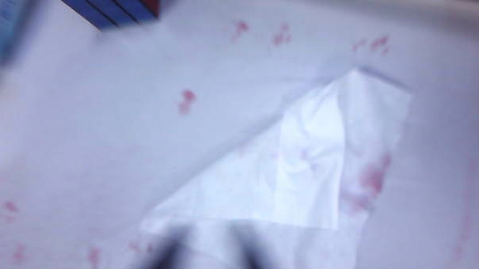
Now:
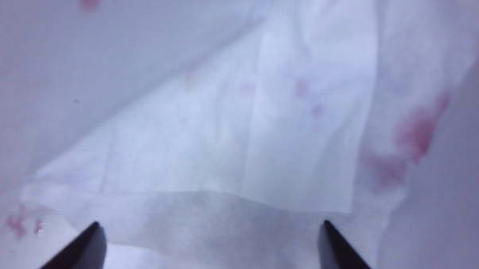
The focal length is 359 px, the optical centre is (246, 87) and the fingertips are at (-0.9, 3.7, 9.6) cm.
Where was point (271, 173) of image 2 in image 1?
[290, 206]
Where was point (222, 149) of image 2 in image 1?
[261, 191]
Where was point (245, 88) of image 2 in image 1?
[273, 155]
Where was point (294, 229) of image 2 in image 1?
[305, 240]
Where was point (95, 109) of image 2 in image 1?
[185, 171]
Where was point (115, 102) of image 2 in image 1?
[197, 166]
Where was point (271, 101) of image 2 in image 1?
[287, 163]
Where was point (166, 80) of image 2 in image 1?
[227, 152]
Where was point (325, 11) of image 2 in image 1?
[314, 112]
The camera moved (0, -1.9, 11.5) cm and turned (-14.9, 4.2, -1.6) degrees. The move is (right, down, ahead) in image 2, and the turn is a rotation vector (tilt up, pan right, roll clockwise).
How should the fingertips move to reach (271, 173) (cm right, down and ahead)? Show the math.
Same point in image 1: (290, 206)
Lens distortion: small
With the camera's turn undone = (290, 206) rotated by (14.9, -4.2, 1.6) degrees = (260, 109)
Disparity in y = 109 - 173 = -64 px
Pixels from centre = 109 - 87 = 22 px
Depth = (focal length * move down - pixels from centre * move ahead) / disparity = (359 * (-1.9) - 22 * 11.5) / (-64) = (-682.1 - 253) / (-64) = -935.1 / (-64) = 14.6 cm
Right of the camera = (x - centre x) * depth / focal length = (271 - 246) * 14.6 / 359 = 1.0 cm
Down from the camera = (y - centre y) * depth / focal length = (173 - 87) * 14.6 / 359 = 3.5 cm
From the fingertips = (right, down, depth) - fingertips = (1.0, 3.5, 14.6) - (-0.9, 3.7, 9.6) = (1.9, -0.2, 5.0) cm
Between the fingers? no
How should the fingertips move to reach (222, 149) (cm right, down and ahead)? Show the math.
Same point in image 1: (261, 191)
Lens distortion: small
With the camera's turn undone = (261, 191) rotated by (14.9, -4.2, 1.6) degrees = (233, 95)
Disparity in y = 95 - 149 = -54 px
Pixels from centre = 95 - 87 = 8 px
Depth = (focal length * move down - pixels from centre * move ahead) / disparity = (359 * (-1.9) - 8 * 11.5) / (-54) = (-682.1 - 92) / (-54) = -774.1 / (-54) = 14.3 cm
Right of the camera = (x - centre x) * depth / focal length = (222 - 246) * 14.3 / 359 = -1.0 cm
Down from the camera = (y - centre y) * depth / focal length = (149 - 87) * 14.3 / 359 = 2.5 cm
From the fingertips = (right, down, depth) - fingertips = (-1.0, 2.5, 14.3) - (-0.9, 3.7, 9.6) = (-0.1, -1.2, 4.7) cm
Between the fingers? no
